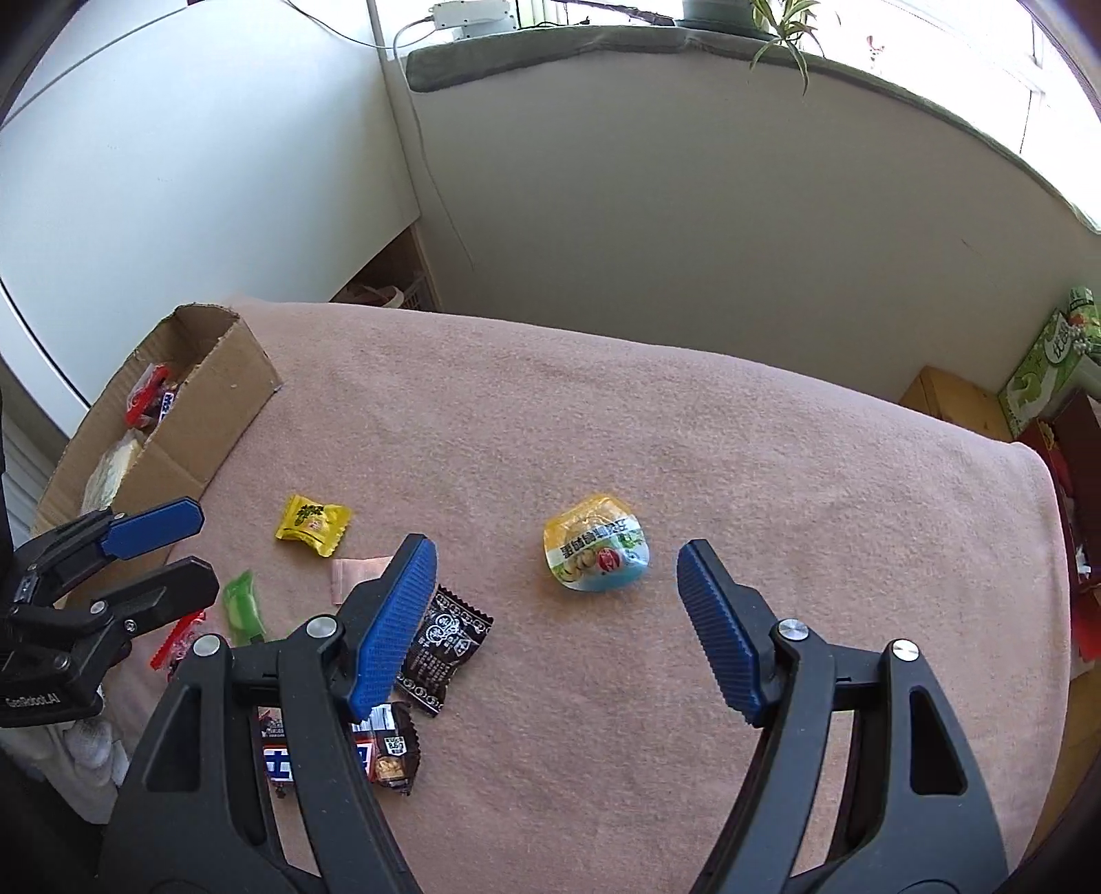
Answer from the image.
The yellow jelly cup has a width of 41 mm.
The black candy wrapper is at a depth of 149 mm.
